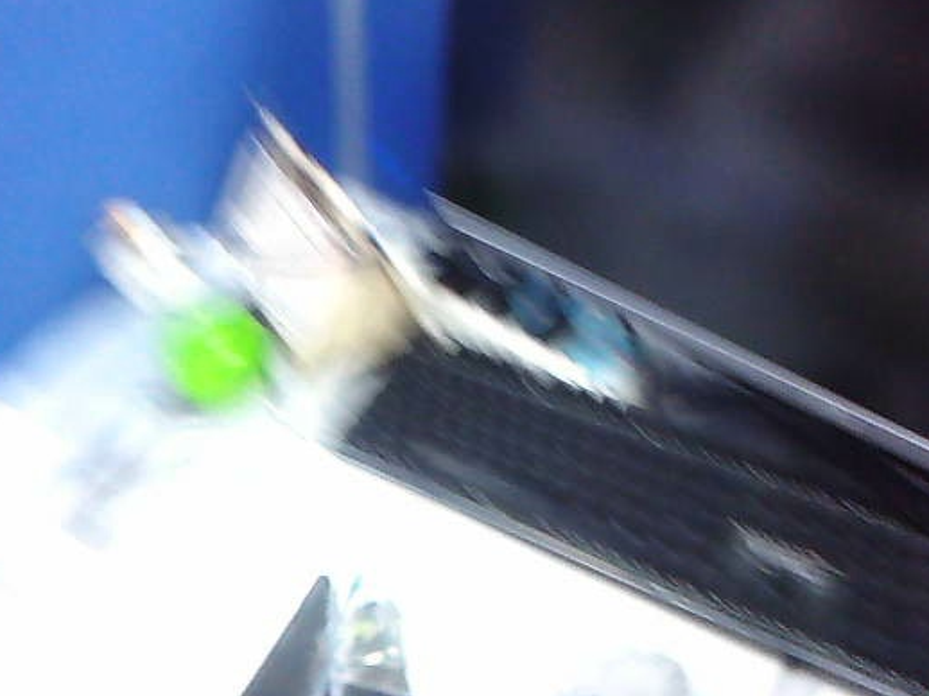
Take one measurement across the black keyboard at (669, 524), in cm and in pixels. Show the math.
Physical size ≈ 11.0 cm
Endpoints: (643, 590), (701, 445)
Apparent size = √((701 - 643)² + (590 - 445)²) = 156 px
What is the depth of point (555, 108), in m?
0.522
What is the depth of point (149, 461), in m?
0.610
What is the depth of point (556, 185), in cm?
55.0
